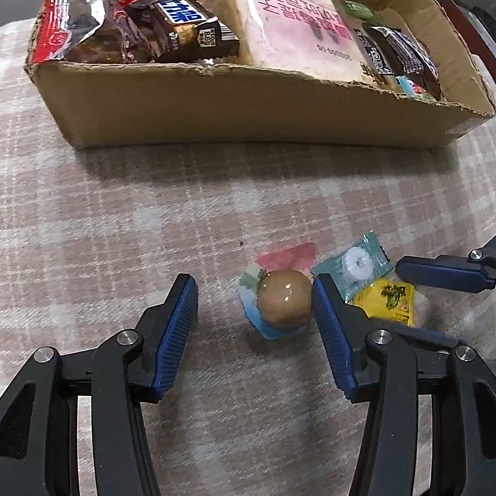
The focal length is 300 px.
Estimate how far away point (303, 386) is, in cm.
12.4
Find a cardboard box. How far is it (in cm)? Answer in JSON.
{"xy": [149, 103], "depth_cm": 9.9}
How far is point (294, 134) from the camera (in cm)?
14.6
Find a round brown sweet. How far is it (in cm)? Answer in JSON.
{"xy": [285, 289], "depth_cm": 12.2}
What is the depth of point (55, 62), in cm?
6.8
